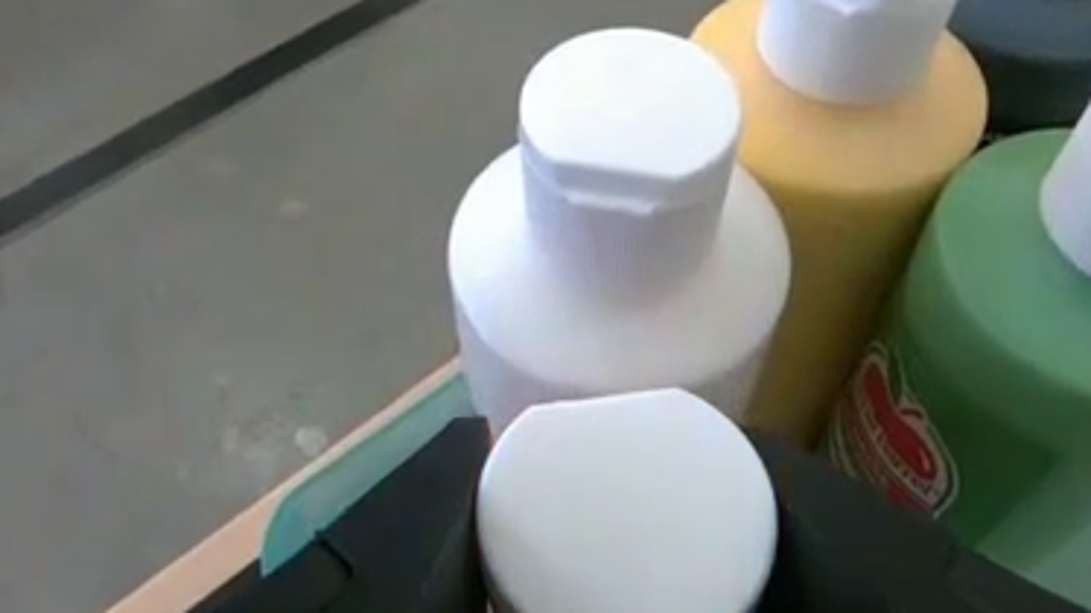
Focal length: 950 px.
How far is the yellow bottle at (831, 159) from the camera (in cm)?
14.8
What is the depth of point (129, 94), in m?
1.609
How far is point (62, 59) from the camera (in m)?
1.667
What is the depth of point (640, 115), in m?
0.117
